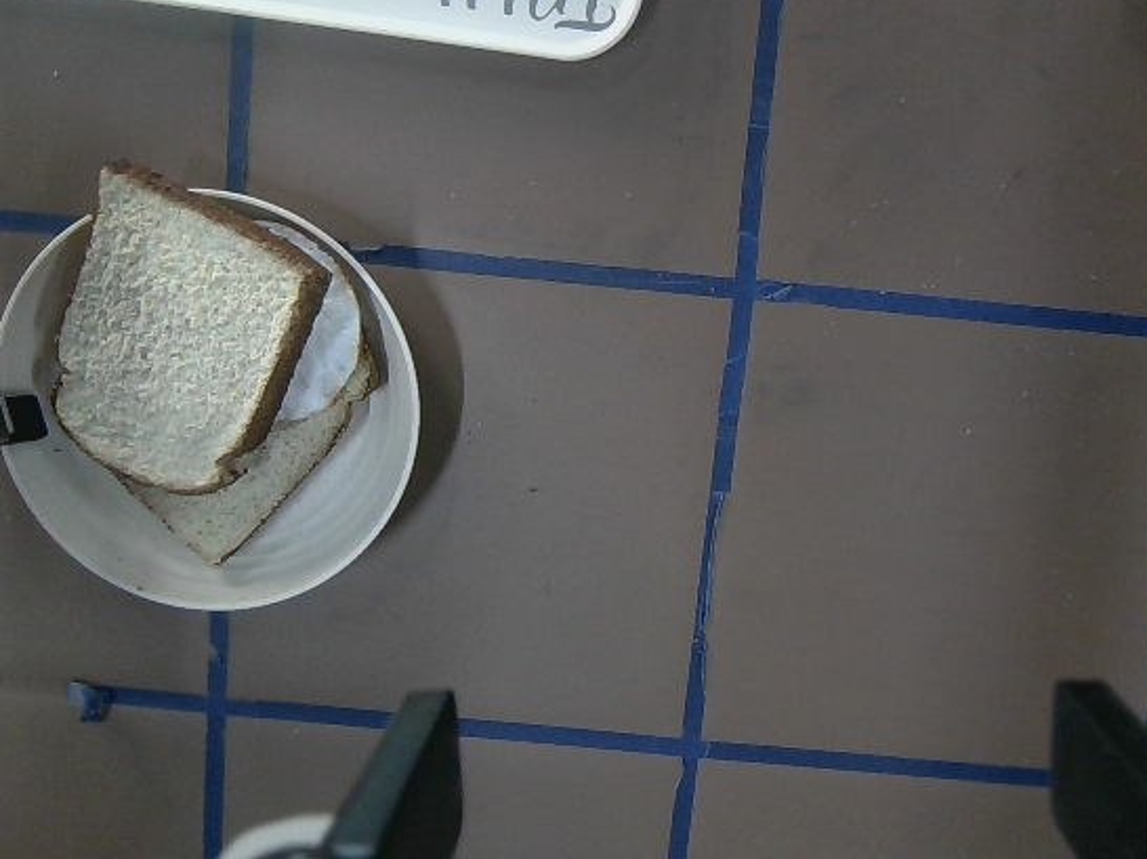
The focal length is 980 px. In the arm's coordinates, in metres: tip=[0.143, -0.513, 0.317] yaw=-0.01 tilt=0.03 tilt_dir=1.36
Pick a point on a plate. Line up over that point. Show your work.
Plate: pixel (339, 511)
Going straight down, the gripper lands at: (699, 418)
Error right in the picture ≈ -0.179 m
Error up in the picture ≈ -0.041 m
Picture right, in the arm's axes = (cos(yaw), sin(yaw)) = (cos(-0.01), sin(-0.01)) = (1.000, -0.010)
Picture up, in the arm's axes = (-sin(yaw), cos(yaw)) = (0.010, 1.000)
Move = error right · picture right + error up · picture up = -0.179 · (1.000, -0.010) + (-0.041) · (0.010, 1.000) = (-0.179, -0.039) m
New position = tip + move = (0.143, -0.513) + (-0.179, -0.039) = (-0.036, -0.552) m
Length of the move = √((-0.179)² + (-0.039)²) = 0.183 m
Already lined up (within 0.02 m)? 0.183 ≥ 0.02, so no
